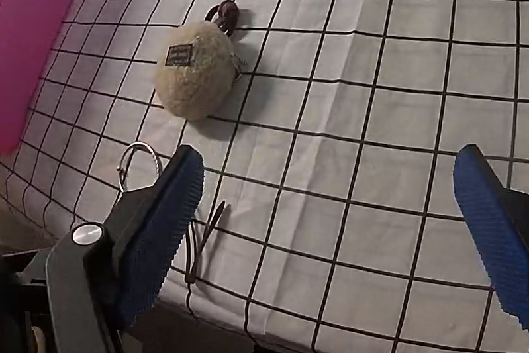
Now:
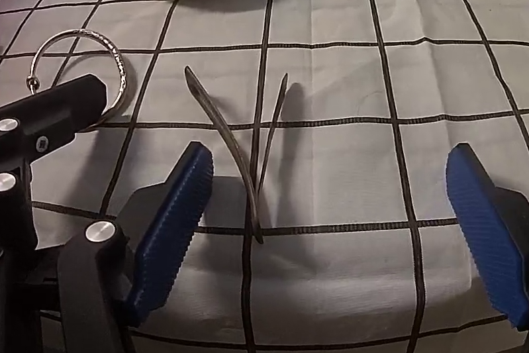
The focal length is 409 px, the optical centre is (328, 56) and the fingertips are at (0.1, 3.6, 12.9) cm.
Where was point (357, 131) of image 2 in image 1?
[247, 245]
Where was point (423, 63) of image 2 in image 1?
[296, 209]
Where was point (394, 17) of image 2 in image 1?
[298, 164]
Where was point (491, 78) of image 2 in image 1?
[333, 232]
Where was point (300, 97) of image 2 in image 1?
[228, 214]
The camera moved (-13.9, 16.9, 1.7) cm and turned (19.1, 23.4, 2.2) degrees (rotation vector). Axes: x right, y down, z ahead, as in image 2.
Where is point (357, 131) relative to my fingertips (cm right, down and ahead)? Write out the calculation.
In image 1: (247, 245)
Lens distortion: too large to triangulate
Depth by eye ≈ 13.4 cm
Right of the camera = (x − centre x) × depth ÷ focal length = (357 − 328) × 13.4 ÷ 409 = 1.0 cm
Down from the camera = (y − centre y) × depth ÷ focal length = (131 − 56) × 13.4 ÷ 409 = 2.5 cm
From the fingertips = (right, down, depth) − fingertips = (1.0, 2.5, 13.4) − (0.1, 3.6, 12.9) = (0.9, -1.1, 0.5) cm
Would the fingertips close on that exact spot? maybe
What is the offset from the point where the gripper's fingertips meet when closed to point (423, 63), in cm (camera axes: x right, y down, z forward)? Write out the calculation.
In image 1: (296, 209)
Lens distortion: small
Corrected for the turn = (296, 209) rotated by (-19.1, -23.4, -2.2) degrees = (90, 442)
Shift in y = 442 − 63 = 379 px
Pixels from centre = 442 − 56 = 386 px
Depth = (focal length × move down − pixels from centre × move ahead) ÷ shift = (409 × 16.9 − 386 × 1.7) ÷ 379 = (6912.1 − 656.2) ÷ 379 = 6255.9 ÷ 379 = 16.5 cm
Right of the camera = (x − centre x) × depth ÷ focal length = (423 − 328) × 16.5 ÷ 409 = 3.8 cm
Down from the camera = (y − centre y) × depth ÷ focal length = (63 − 56) × 16.5 ÷ 409 = 0.3 cm
From the fingertips = (right, down, depth) − fingertips = (3.8, 0.3, 16.5) − (0.1, 3.6, 12.9) = (3.7, -3.3, 3.6) cm
Would the fingertips close on that exact spot? no
